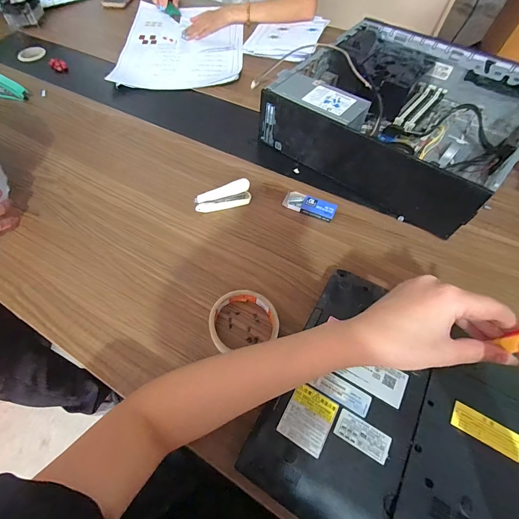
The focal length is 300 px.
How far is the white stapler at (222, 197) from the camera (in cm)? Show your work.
Edge pixels: (194, 201), (248, 189)
True span: about 9.0 cm
Span in the image = sqrt((248 - 194)^2 + (201 - 189)^2) = 55 px
Depth = focal length * true span / span in the image = 300 * 9.0 / 55 = 49.1 cm
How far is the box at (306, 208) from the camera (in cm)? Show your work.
Edge pixels: (284, 198), (335, 214)
True span: about 8.6 cm
Span in the image = sqrt((335 - 284)^2 + (214 - 198)^2) = 53 px
Depth = focal length * true span / span in the image = 300 * 8.6 / 53 = 48.7 cm
